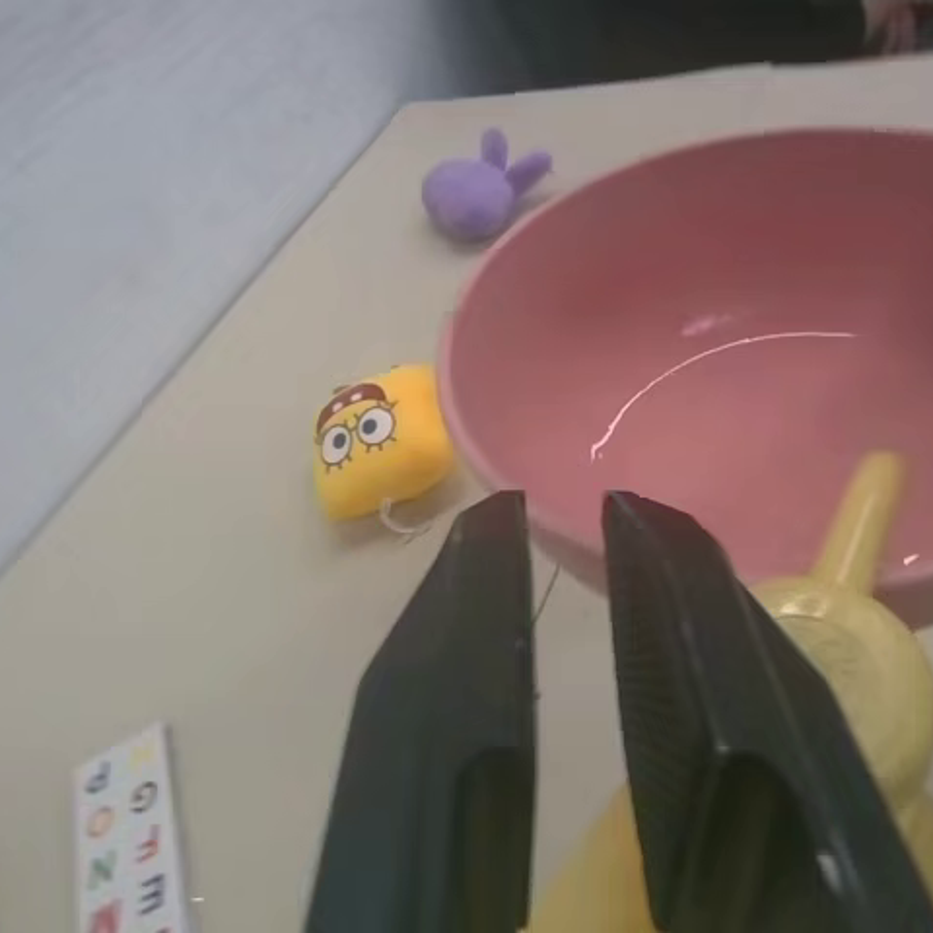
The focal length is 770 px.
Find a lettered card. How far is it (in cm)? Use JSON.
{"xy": [133, 893], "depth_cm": 29.8}
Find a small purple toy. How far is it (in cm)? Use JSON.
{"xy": [469, 195], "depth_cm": 53.7}
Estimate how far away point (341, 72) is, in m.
0.696
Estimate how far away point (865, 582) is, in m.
0.114
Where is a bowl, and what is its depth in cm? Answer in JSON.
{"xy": [737, 315], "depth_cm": 22.0}
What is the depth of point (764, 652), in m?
0.066
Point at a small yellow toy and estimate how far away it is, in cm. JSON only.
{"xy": [383, 448], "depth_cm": 36.6}
